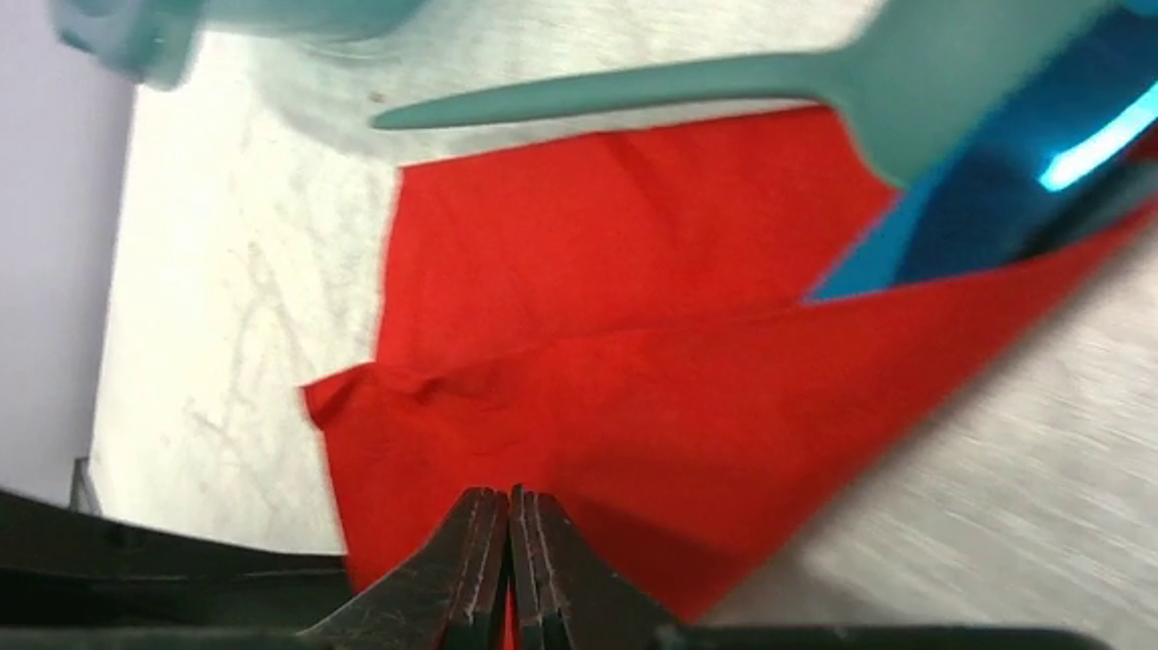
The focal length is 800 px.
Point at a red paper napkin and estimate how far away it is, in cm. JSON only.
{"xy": [601, 339], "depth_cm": 15.6}
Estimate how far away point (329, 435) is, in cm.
21.9
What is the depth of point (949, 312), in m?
0.11
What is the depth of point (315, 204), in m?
0.31
